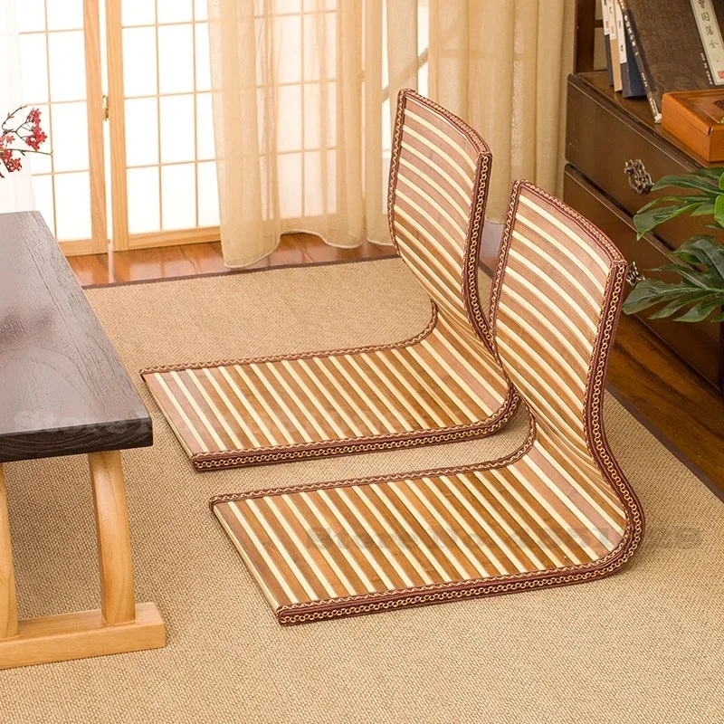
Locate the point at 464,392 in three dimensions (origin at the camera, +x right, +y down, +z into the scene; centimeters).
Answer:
(25, 7, 334)

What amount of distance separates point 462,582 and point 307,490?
1.51 feet

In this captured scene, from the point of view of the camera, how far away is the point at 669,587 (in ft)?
8.66

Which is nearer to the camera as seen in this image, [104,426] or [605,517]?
[104,426]

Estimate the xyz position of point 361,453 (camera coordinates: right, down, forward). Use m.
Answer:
(0.00, 0.21, 3.10)

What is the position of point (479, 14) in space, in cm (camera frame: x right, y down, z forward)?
(36, -107, 420)

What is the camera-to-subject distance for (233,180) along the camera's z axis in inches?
161

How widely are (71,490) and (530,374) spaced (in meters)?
1.02

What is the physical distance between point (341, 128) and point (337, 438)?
4.69 ft

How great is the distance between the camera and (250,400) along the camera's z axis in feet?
10.8

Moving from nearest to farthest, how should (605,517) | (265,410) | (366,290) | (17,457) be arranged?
(17,457), (605,517), (265,410), (366,290)

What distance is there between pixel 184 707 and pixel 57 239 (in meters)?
2.31

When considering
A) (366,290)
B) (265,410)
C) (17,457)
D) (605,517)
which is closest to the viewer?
(17,457)

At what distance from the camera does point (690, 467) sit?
308cm

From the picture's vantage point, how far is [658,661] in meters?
2.43

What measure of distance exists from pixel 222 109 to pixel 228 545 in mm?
1713

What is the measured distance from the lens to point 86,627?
2.41 metres

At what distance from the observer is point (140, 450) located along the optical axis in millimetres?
3096

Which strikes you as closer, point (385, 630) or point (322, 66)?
point (385, 630)

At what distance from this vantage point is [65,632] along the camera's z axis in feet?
7.86

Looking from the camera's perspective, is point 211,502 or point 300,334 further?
point 300,334

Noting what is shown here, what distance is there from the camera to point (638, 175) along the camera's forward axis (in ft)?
11.9

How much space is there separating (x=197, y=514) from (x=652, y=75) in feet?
5.80
